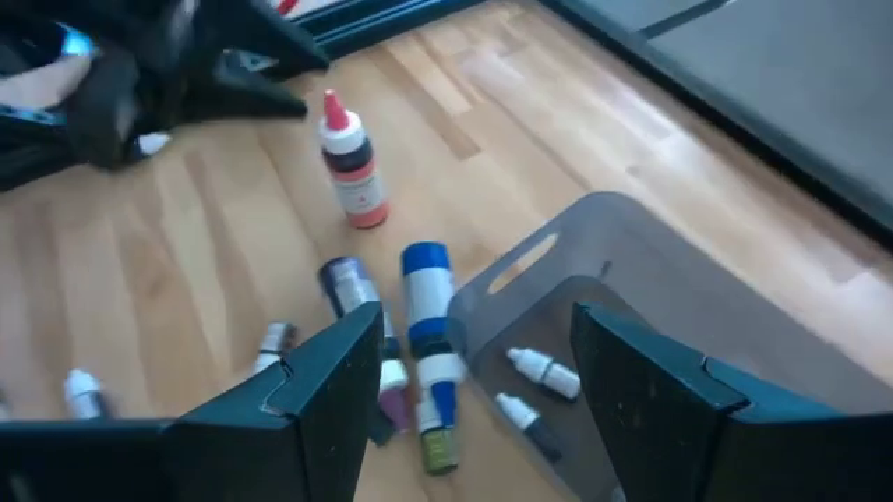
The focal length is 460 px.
Query: hand lined up w/ the blue-banded tube located at (424, 314) to within 4 cm?
Result: no
Query: Is the grey tub located at (629, 301) less than 13 cm away from the gripper tips or not?
Result: no
Query: How far in front of the tool tip does the blue-banded tube located at (424, 314) sit along the gripper's pointing direction, ignoring sideways offset?
Result: around 16 cm
